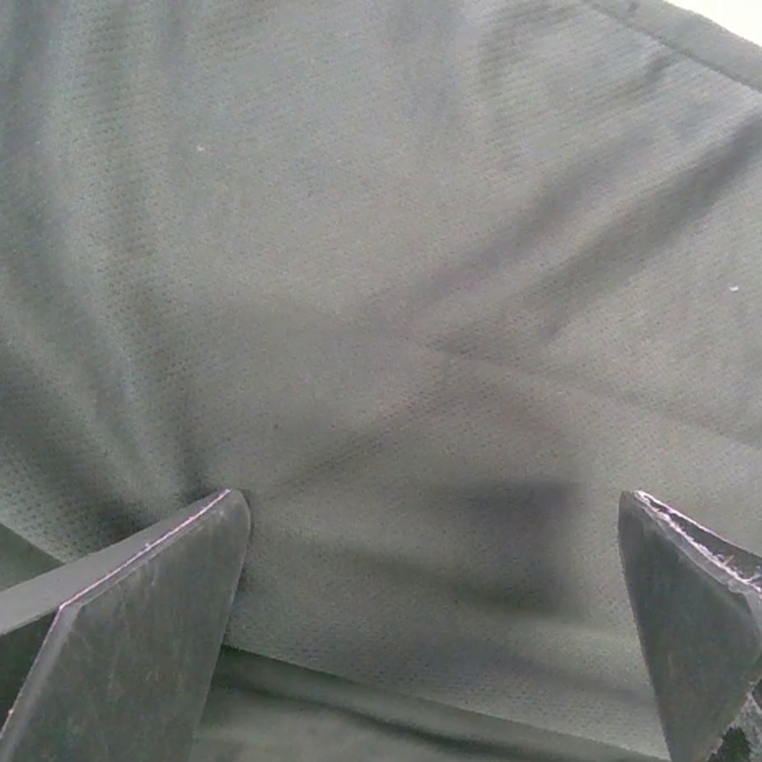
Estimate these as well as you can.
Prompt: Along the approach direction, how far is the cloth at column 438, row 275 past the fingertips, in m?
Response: 0.046m

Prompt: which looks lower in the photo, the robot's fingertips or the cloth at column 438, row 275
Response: the robot's fingertips

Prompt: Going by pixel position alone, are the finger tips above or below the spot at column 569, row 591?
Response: above

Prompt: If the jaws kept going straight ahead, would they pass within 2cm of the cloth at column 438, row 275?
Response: no

